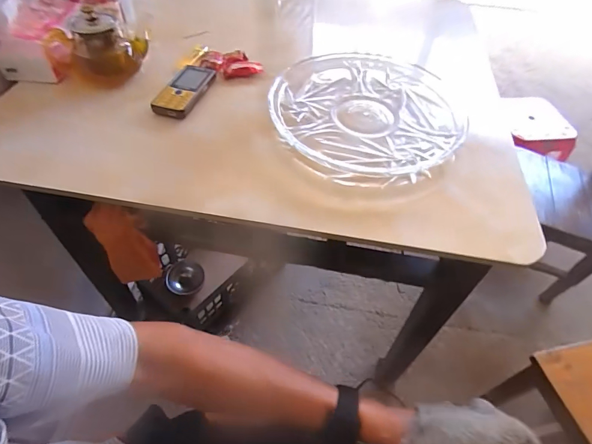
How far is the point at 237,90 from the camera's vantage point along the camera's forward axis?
0.612 m

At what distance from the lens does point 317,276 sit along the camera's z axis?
1169 mm

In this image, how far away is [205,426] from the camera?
45.4cm

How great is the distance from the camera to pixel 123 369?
311 mm

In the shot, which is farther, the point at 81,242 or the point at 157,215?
the point at 81,242

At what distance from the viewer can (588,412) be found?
0.595 m

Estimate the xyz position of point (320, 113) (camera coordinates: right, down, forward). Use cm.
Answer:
(3.7, -16.5, 55.1)

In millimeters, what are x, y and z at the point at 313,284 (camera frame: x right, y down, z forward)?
(54, 198, 1156)

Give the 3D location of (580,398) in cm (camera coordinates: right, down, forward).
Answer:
(47.6, 29.5, 60.8)

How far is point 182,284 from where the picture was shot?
106.9 cm

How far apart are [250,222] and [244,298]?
2.107 ft

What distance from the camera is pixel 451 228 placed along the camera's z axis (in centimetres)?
43.8

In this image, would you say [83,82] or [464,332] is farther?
[464,332]

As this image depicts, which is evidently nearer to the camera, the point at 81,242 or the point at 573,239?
the point at 81,242

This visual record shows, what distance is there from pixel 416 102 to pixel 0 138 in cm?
61.8

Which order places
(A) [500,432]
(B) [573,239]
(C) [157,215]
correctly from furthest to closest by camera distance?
1. (B) [573,239]
2. (C) [157,215]
3. (A) [500,432]

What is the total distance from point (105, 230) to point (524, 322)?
119.4cm

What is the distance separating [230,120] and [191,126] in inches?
2.37

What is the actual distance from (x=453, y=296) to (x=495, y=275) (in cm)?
70.6

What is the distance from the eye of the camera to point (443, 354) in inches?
42.24

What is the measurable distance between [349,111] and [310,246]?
0.229m

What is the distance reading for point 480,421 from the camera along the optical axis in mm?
345

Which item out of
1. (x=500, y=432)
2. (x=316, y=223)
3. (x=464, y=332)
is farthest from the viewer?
(x=464, y=332)
